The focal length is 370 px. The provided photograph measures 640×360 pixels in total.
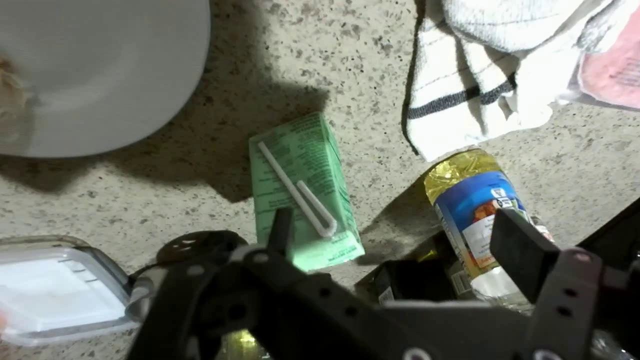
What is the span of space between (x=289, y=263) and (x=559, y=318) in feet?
0.231

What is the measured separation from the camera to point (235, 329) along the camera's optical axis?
4.60 inches

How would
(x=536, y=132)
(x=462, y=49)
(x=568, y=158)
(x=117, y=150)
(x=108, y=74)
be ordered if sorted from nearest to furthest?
(x=108, y=74)
(x=462, y=49)
(x=117, y=150)
(x=536, y=132)
(x=568, y=158)

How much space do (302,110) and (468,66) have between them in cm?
12.5

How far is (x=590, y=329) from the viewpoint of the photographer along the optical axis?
0.265 feet

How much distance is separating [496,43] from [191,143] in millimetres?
226

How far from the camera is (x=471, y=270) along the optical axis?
31.9 cm

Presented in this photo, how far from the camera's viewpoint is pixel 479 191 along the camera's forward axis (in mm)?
328

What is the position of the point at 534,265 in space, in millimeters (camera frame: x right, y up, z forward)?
(74, -30, 128)

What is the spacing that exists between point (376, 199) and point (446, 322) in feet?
1.012

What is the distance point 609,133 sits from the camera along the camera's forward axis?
37.6cm

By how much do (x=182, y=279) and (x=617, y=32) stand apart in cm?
28.2

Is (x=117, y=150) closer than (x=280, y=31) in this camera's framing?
No

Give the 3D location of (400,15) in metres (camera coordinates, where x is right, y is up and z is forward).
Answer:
(0.049, 0.105, 0.234)

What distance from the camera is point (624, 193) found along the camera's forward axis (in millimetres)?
492

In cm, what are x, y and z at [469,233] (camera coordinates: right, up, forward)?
(12.7, -4.6, 31.9)

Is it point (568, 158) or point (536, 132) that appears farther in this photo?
point (568, 158)

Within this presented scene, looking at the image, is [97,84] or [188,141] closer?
[97,84]

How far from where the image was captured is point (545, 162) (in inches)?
15.81

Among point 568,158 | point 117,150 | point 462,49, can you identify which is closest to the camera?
point 462,49

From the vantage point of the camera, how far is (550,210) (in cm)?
49.4

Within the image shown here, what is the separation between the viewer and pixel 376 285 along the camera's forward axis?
0.537 meters

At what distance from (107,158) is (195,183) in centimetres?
7.1
